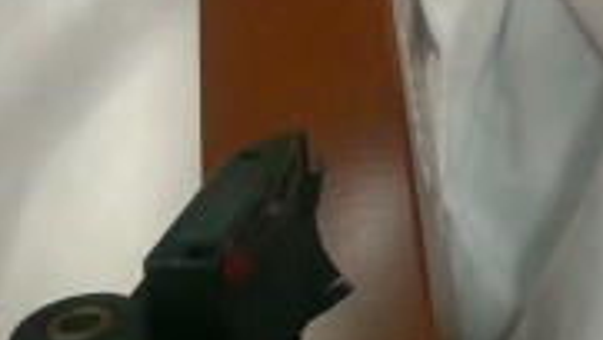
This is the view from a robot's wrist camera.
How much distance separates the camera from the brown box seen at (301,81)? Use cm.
Maybe 16.7 cm.
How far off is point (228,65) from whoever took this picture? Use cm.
About 17.6 cm from the camera.
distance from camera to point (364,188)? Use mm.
About 154 mm from the camera.
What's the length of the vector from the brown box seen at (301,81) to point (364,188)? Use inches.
About 1.2 in.
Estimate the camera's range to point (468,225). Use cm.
Around 20.8 cm.
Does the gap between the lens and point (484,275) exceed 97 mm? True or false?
True
